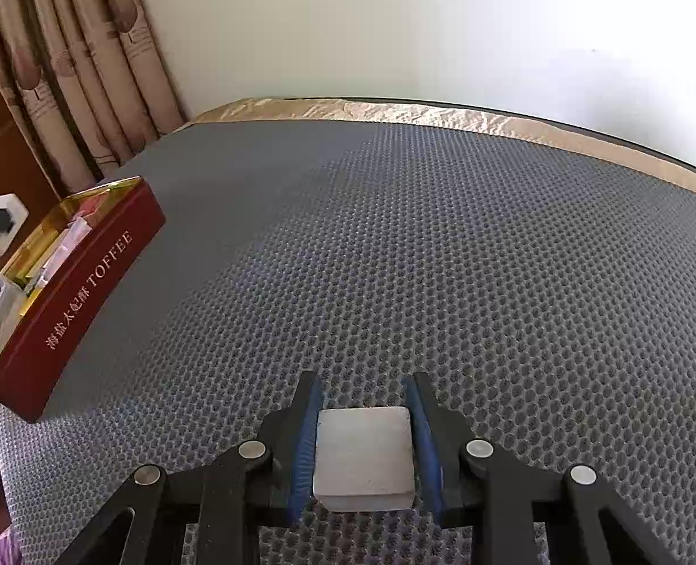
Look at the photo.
(1) Estimate the distance from the camera to the red-sided gold toffee tin at <78, 298>. No need to be exact. Answer in a sentence.
Solution: Seen from the camera, the red-sided gold toffee tin at <78, 298> lies at a depth of 0.24 meters.
(2) How far is the small white cube at <364, 459> from me, looking through this camera? No need to be exact. Answer in a sentence.
Solution: The small white cube at <364, 459> lies at roughly 0.09 meters from the camera.
(3) What depth does the camera see the spot at pixel <169, 43> at? No need to be exact. Answer in a sentence.
Solution: In this image, the depth of the spot at pixel <169, 43> is roughly 0.61 meters.
(4) How much deeper does the spot at pixel <105, 42> sit in the image than the spot at pixel <341, 235>? No need to be exact. Answer in a sentence.
Solution: The distance from the camera to the spot at pixel <105, 42> exceeds that to the spot at pixel <341, 235> by 0.33 meters.
(5) Camera-to-spot at pixel <159, 233> range? No need to be exact. Answer in a sentence.
Solution: From the viewpoint of this photo, the spot at pixel <159, 233> is 0.33 meters away.
(6) How far away from the viewer does the spot at pixel <168, 16> sit? No need to be exact. Answer in a sentence.
Solution: The estimated depth of the spot at pixel <168, 16> from the camera is 0.54 meters.
